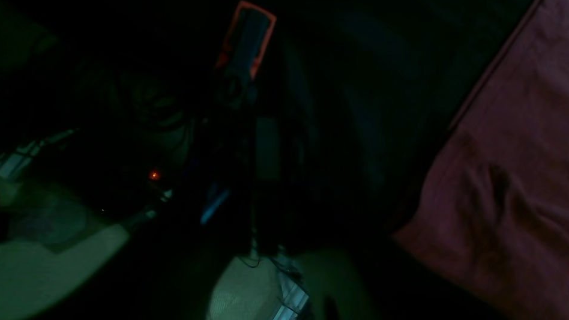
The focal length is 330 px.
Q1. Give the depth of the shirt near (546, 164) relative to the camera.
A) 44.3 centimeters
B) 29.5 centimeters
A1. B)

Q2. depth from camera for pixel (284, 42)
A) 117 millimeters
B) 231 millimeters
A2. B)

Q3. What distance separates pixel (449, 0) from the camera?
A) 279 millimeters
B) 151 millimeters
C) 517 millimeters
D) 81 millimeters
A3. A)

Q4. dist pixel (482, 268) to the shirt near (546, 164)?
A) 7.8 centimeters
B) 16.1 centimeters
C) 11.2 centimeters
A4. C)

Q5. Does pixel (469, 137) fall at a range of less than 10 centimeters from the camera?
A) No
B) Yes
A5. A)

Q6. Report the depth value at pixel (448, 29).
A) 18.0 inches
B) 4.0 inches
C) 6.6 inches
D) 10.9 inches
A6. D)

